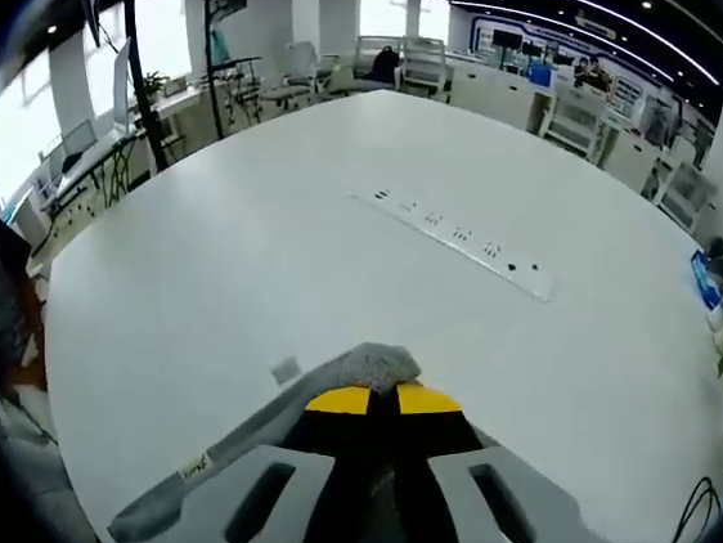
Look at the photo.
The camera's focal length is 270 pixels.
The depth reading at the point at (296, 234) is 12.6 in.
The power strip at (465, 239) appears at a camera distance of 12.3 in.
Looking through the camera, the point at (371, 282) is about 10.7 in away.
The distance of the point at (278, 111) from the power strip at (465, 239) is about 125.0 in.
